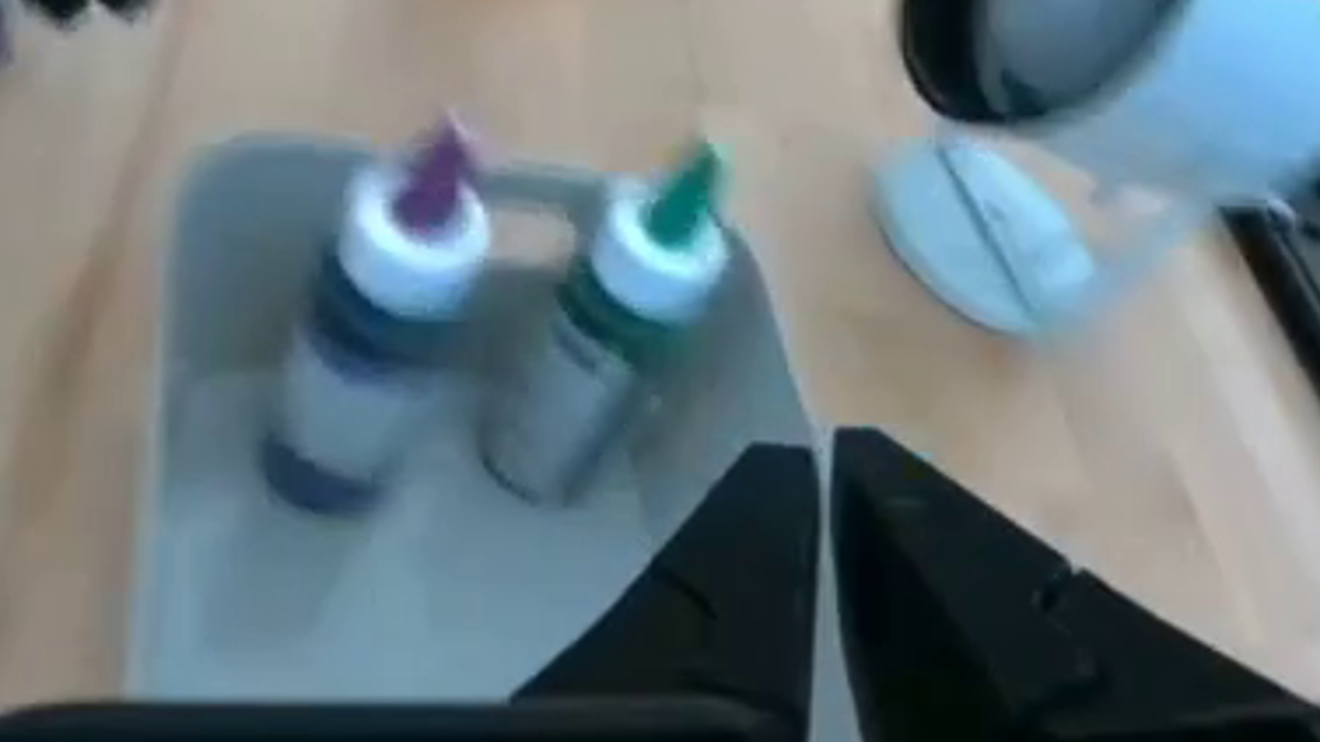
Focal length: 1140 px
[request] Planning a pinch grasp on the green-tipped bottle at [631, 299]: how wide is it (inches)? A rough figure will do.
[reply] 1 inch
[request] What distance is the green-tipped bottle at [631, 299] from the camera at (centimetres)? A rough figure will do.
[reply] 25 centimetres
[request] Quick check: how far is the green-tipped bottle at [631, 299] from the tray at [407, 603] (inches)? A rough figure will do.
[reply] 4 inches
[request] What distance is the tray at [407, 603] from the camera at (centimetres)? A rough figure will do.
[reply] 28 centimetres
